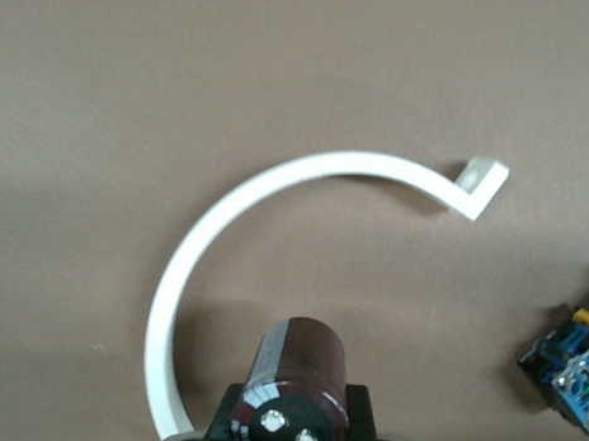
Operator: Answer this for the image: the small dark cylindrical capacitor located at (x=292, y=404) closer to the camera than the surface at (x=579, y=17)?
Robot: Yep
